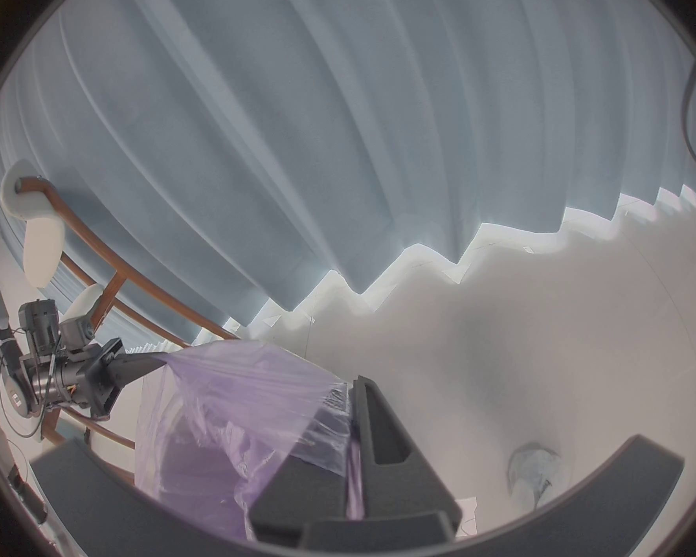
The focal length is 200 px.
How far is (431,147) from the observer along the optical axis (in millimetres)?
241

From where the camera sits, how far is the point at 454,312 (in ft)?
1.125

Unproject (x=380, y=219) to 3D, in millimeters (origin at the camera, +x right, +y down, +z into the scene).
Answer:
(64, -117, 388)

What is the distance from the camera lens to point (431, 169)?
0.879 ft

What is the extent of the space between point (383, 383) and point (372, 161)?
0.386m

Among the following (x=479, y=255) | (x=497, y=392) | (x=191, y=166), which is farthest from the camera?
(x=479, y=255)

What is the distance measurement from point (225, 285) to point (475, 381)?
58.7 cm

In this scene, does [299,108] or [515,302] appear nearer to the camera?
[299,108]

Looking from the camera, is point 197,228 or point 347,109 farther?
point 197,228

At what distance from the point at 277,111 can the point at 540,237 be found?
1.773 ft

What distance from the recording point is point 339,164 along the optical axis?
295 millimetres

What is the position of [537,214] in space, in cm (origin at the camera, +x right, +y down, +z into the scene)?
(36.7, -12.6, 29.0)

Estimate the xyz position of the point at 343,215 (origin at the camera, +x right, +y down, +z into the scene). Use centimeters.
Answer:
(-0.8, -10.7, 33.9)

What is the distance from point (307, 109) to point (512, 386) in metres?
0.494

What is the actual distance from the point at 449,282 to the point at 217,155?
0.503m

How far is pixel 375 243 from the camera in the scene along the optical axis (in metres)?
0.405

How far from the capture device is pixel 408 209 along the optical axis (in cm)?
38.5

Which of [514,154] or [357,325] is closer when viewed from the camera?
[514,154]

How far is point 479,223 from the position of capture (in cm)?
38.7

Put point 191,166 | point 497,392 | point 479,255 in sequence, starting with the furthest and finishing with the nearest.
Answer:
point 479,255 → point 191,166 → point 497,392

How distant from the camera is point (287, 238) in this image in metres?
0.437

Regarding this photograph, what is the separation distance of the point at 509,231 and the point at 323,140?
0.417m

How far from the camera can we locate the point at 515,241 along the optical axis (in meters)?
0.360
